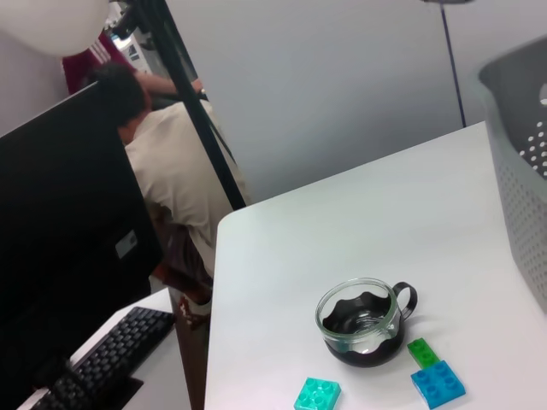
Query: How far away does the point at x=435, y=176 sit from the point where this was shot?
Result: It's roughly 68.2 centimeters from the lens.
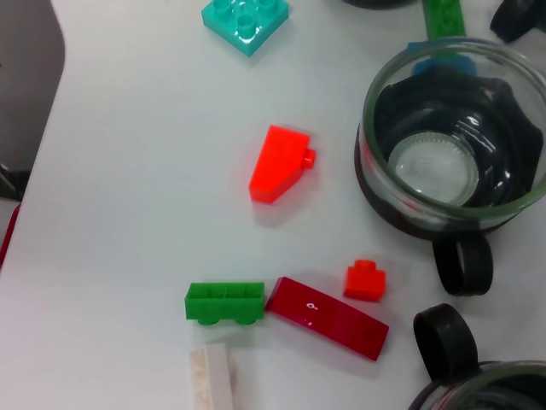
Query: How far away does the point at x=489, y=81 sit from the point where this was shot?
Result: It's roughly 21.7 centimeters from the lens.
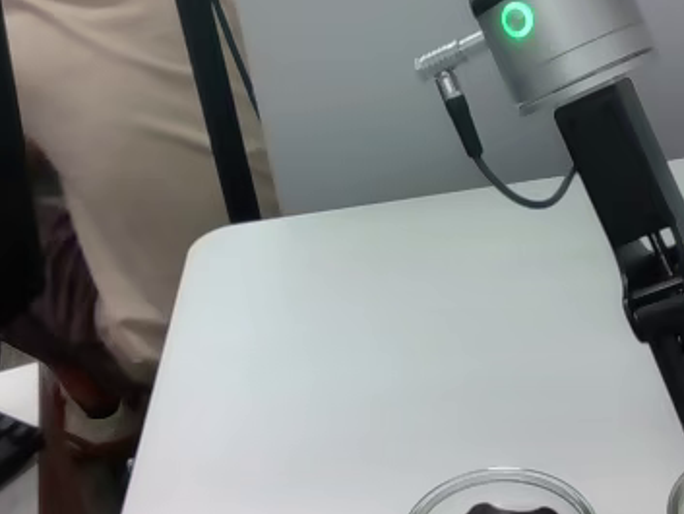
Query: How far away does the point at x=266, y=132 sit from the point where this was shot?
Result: It's roughly 88.9 centimeters from the lens.
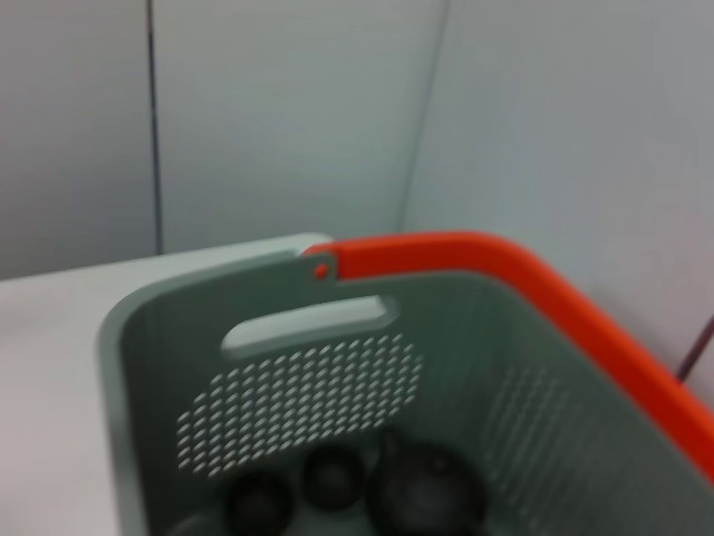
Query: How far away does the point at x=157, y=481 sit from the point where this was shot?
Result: It's roughly 41.1 centimeters from the lens.
